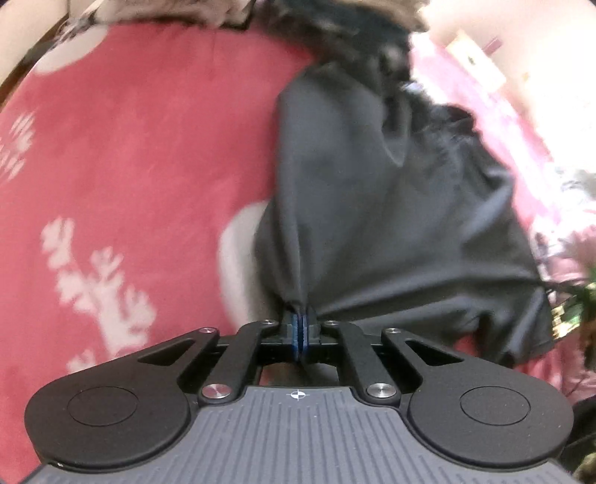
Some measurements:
| farther one between pixel (x=300, y=393) and pixel (x=120, y=310) | Pixel (x=120, y=310). |
| pixel (x=285, y=397) depth from viewpoint | 6.0 cm. |
| pixel (x=483, y=365)-to-pixel (x=200, y=296) depth gap | 10.2 cm. |
| pixel (x=376, y=380)-to-pixel (x=89, y=180) depth gap | 9.4 cm. |
| Euclidean distance pixel (x=285, y=397) to pixel (x=376, y=380) | 2.3 cm. |
